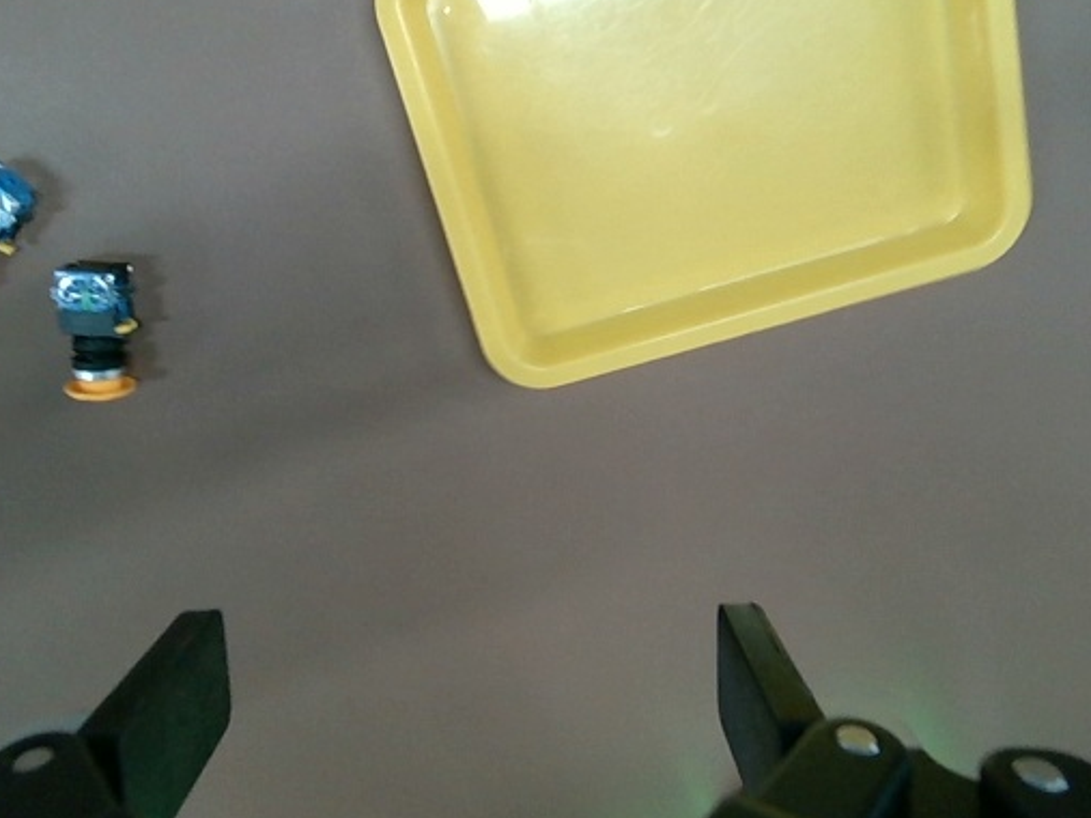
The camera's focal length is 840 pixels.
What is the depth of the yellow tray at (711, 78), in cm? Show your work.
Physical size ≈ 33.4 cm
Edges: (428, 174), (1013, 5)
Apparent size = sqrt((1013 - 428)^2 + (174 - 5)^2) = 609 px
Distance from the camera = focal length * physical size / apparent size = 840 * 33.4 / 609 = 46.1 cm
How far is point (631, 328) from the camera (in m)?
0.51
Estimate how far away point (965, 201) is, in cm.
50.9
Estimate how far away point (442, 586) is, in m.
0.58
